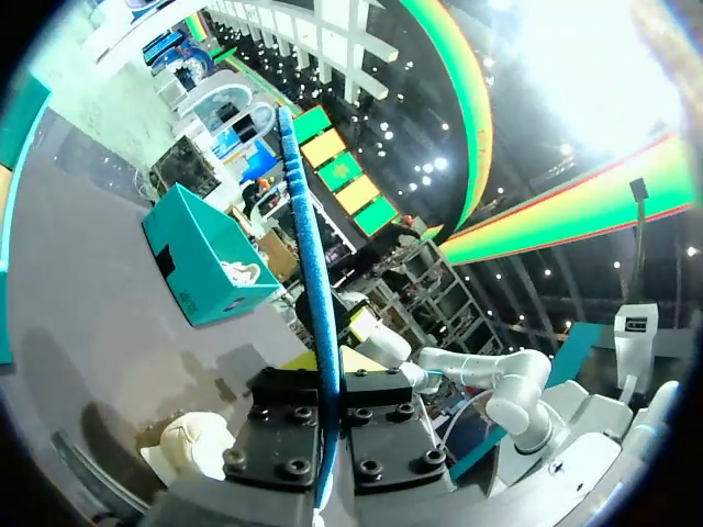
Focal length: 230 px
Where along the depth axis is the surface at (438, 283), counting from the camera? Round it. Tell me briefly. The depth is 2.4 metres.
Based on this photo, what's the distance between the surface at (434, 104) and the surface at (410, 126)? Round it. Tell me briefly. Roughly 1.1 metres.
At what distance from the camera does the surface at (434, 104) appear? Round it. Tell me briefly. Around 4.0 metres.
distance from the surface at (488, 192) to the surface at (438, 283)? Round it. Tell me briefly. 3.7 metres or so.
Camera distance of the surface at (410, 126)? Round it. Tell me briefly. About 5.0 metres from the camera.
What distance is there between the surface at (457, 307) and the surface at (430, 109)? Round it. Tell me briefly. Close to 4.4 metres.
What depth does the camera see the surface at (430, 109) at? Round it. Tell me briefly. Approximately 4.2 metres.
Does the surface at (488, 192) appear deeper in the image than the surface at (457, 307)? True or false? true
